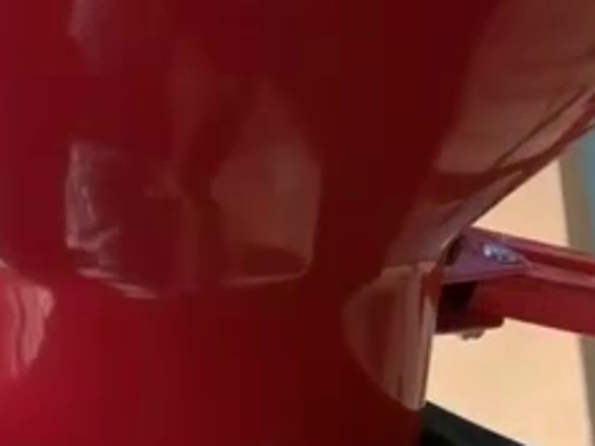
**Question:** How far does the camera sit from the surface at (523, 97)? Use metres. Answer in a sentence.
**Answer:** Its depth is about 0.069 m.

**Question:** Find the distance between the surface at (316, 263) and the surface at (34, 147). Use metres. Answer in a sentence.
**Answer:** They're about 0.027 m apart.

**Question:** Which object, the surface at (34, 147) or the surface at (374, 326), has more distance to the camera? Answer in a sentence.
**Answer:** I'd go with the surface at (374, 326).

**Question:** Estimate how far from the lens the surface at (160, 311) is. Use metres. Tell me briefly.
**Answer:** Around 0.073 m.

